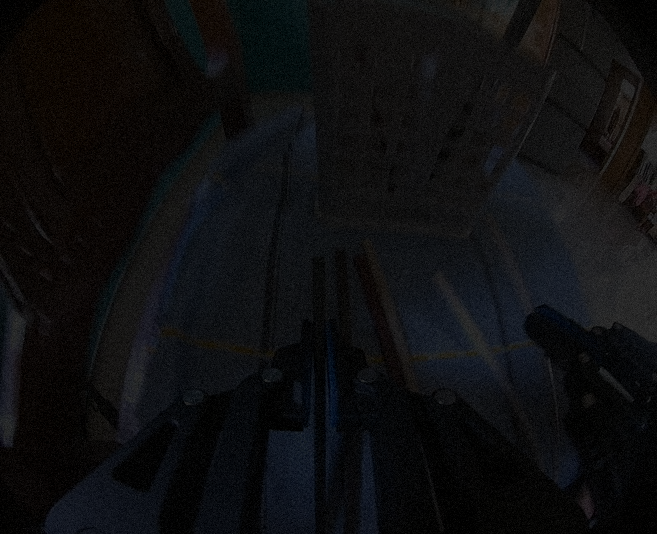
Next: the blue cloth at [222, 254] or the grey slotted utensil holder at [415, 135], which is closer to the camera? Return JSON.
{"answer": "grey slotted utensil holder"}
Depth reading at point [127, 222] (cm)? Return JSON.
{"answer_cm": 12}
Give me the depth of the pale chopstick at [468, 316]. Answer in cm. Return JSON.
{"answer_cm": 14}
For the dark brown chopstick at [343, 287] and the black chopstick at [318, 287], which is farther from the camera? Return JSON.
{"answer": "dark brown chopstick"}
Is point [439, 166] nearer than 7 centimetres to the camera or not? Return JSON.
{"answer": false}
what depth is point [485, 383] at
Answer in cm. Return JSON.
{"answer_cm": 12}
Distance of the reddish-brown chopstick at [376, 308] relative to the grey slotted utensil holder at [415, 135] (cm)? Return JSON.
{"answer_cm": 11}
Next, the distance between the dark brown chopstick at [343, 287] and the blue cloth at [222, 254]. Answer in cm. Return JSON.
{"answer_cm": 9}
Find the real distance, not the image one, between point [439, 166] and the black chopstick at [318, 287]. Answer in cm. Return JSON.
{"answer_cm": 11}
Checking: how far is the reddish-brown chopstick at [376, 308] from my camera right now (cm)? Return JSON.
{"answer_cm": 15}
